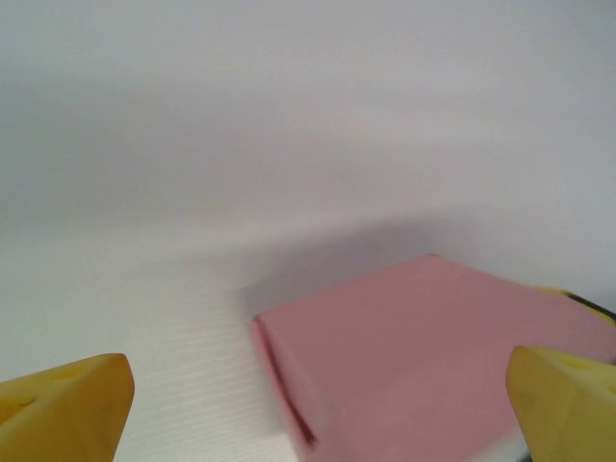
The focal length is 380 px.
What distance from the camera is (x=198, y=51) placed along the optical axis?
0.299 m

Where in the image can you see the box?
(433, 357)

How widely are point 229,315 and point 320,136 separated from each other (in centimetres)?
16.5

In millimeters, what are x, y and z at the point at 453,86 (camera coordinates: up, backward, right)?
(151, -391, 155)

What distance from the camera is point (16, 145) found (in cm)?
24.0

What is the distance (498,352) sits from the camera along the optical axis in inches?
6.53

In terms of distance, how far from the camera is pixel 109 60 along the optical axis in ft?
0.893

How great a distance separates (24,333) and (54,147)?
0.388 feet

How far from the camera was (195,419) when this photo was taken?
241 millimetres

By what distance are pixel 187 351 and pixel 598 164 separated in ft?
1.643

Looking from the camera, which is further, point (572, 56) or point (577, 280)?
point (572, 56)

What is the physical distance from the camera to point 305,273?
28.9cm

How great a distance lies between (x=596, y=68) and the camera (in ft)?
1.614

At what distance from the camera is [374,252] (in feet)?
1.032

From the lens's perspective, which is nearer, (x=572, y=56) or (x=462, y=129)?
(x=462, y=129)

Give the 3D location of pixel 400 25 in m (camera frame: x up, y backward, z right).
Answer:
(0.211, -0.384, 0.098)

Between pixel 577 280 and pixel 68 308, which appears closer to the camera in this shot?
pixel 68 308

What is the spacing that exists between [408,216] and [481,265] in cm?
8.8
